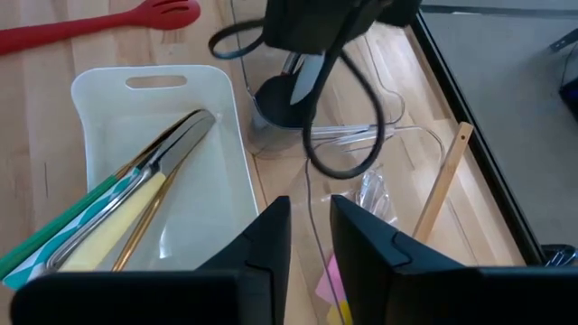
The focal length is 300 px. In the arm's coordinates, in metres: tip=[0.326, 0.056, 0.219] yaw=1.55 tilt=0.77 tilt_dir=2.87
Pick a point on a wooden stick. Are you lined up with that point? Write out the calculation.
Wooden stick: pixel (430, 212)
Spot straight below the gripper: (246, 255)
Offset right in the image ≈ 0.185 m
Offset up in the image ≈ 0.042 m
Image right, in the arm's axes = (cos(yaw), sin(yaw)) = (cos(1.55), sin(1.55)) = (0.021, 1.000)
Image up, in the arm's axes = (-sin(yaw), cos(yaw)) = (-1.000, 0.021)
Move = offset right · image right + offset up · image up = 0.185 · (0.021, 1.000) + 0.042 · (-1.000, 0.021) = (-0.038, 0.186) m
New position = tip + move = (0.326, 0.056) + (-0.038, 0.186) = (0.288, 0.242) m
Length of the move = √((-0.038)² + 0.186²) = 0.190 m
Lined up (within 0.02 m)? 0.190 ≥ 0.02, so no
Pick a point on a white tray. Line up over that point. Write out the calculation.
White tray: pixel (208, 210)
Spot straight below the gripper: (246, 255)
Offset right in the image ≈ -0.045 m
Offset up in the image ≈ 0.045 m
Image right, in the arm's axes = (cos(yaw), sin(yaw)) = (cos(1.55), sin(1.55)) = (0.021, 1.000)
Image up, in the arm's axes = (-sin(yaw), cos(yaw)) = (-1.000, 0.021)
Move = offset right · image right + offset up · image up = -0.045 · (0.021, 1.000) + 0.045 · (-1.000, 0.021) = (-0.046, -0.044) m
New position = tip + move = (0.326, 0.056) + (-0.046, -0.044) = (0.280, 0.012) m
Length of the move = √((-0.046)² + (-0.044)²) = 0.064 m
Lined up before the move (within 0.02 m)? 0.064 ≥ 0.02, so no
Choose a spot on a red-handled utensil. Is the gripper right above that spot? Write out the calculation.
Red-handled utensil: pixel (159, 13)
Spot straight below the gripper: (246, 255)
Offset right in the image ≈ -0.131 m
Offset up in the image ≈ 0.292 m
Image right, in the arm's axes = (cos(yaw), sin(yaw)) = (cos(1.55), sin(1.55)) = (0.021, 1.000)
Image up, in the arm's axes = (-sin(yaw), cos(yaw)) = (-1.000, 0.021)
Move = offset right · image right + offset up · image up = -0.131 · (0.021, 1.000) + 0.292 · (-1.000, 0.021) = (-0.295, -0.125) m
New position = tip + move = (0.326, 0.056) + (-0.295, -0.125) = (0.031, -0.069) m
Length of the move = √((-0.295)² + (-0.125)²) = 0.320 m
Lined up (within 0.02 m)? 0.320 ≥ 0.02, so no
